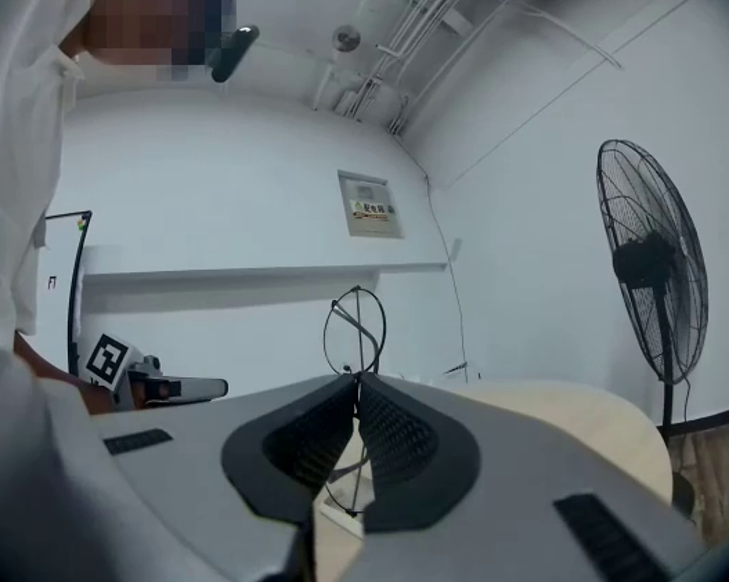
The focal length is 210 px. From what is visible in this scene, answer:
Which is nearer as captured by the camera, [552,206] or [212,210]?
[212,210]

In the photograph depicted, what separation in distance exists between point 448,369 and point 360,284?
35.98 inches

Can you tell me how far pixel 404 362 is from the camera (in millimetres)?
1316

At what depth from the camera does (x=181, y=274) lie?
81.0cm

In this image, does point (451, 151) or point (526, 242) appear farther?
point (451, 151)

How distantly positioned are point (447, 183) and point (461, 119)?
0.604 metres

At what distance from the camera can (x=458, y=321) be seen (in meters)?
1.650

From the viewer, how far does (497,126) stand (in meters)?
1.180

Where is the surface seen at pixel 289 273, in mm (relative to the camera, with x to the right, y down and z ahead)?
(-420, -98, 1134)

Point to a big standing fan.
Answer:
(652, 261)

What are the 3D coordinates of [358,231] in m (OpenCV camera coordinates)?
(-0.038, -0.406, 1.389)

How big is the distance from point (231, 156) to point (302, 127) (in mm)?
684

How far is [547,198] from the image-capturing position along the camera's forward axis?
1.041 m

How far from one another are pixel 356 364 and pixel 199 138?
1767mm

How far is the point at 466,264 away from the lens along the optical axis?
167.3 centimetres

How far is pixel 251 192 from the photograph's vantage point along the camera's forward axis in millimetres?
1035

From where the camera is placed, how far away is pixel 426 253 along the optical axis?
5.222 ft

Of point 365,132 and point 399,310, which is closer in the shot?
point 399,310
